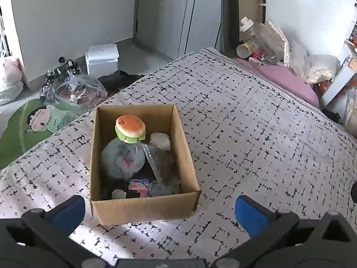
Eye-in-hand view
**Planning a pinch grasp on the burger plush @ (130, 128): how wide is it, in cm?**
Best guess: 5.1 centimetres.

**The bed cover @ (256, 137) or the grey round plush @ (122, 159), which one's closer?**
The grey round plush, by the look of it.

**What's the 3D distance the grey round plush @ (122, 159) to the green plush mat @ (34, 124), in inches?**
Approximately 35.5 inches.

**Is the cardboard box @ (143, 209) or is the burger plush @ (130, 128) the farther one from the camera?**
The burger plush is more distant.

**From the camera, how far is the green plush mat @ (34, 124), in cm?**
Estimated at 105.2 centimetres.

